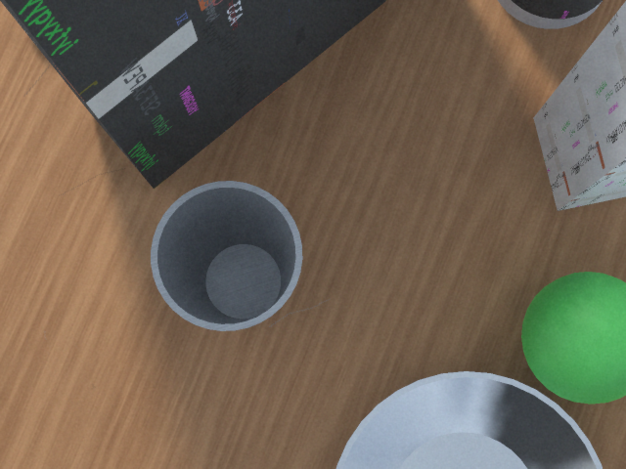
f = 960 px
range to the ball at [579, 337]: 0.456 meters
the spot at [364, 382] depth: 0.516 meters
farther item, the spot at [624, 177] vs the spot at [110, 99]: the spot at [624, 177]
depth at the cup at [226, 256]: 0.524 meters
the spot at [586, 301] depth from viewpoint: 0.461 meters
the spot at [217, 186] depth value: 0.428 meters
